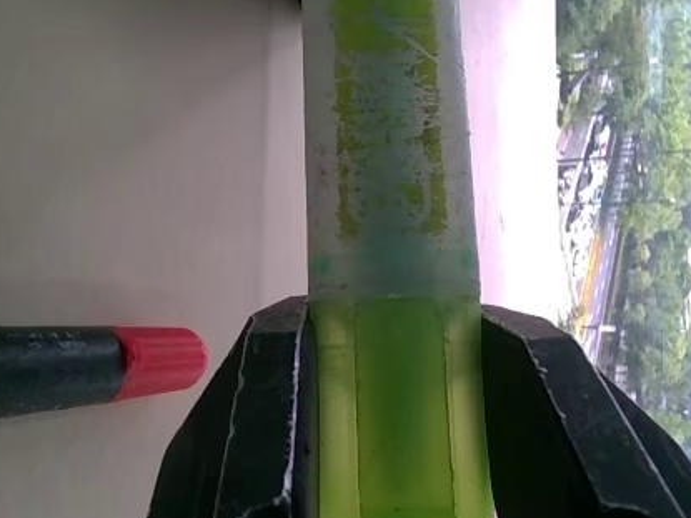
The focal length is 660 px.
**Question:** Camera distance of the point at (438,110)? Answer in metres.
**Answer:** 0.096 metres

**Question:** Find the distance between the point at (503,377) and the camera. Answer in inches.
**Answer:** 3.2 inches

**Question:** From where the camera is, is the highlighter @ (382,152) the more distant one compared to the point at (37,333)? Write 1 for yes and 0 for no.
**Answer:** 0

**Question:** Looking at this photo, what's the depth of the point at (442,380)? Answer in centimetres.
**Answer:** 8.8 centimetres

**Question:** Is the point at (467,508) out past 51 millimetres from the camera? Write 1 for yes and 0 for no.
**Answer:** 1

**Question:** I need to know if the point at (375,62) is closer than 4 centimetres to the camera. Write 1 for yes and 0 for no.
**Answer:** 0

